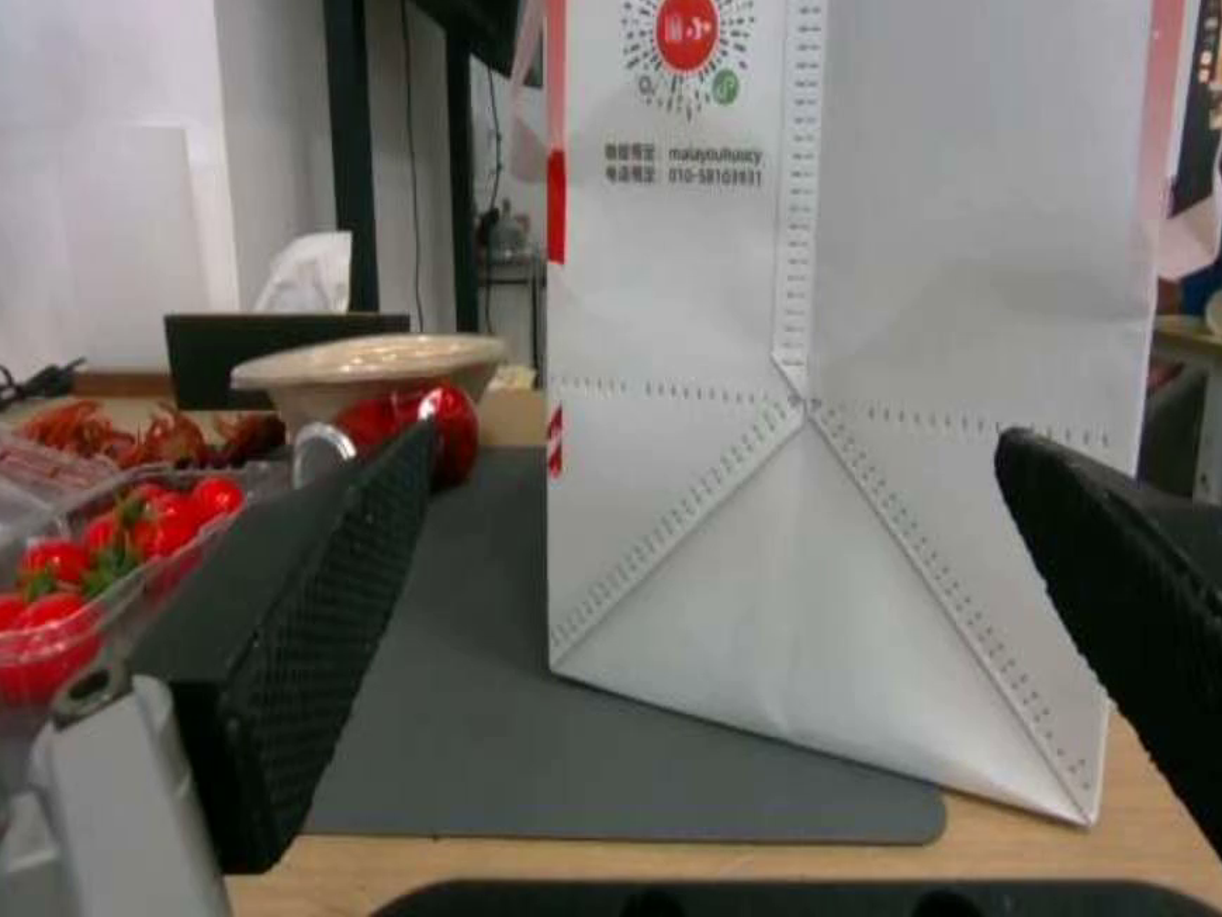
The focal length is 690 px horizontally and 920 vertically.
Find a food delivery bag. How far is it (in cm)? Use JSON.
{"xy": [848, 326], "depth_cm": 22.4}
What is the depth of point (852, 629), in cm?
23.3
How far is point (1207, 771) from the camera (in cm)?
7.7
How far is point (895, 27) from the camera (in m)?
0.21
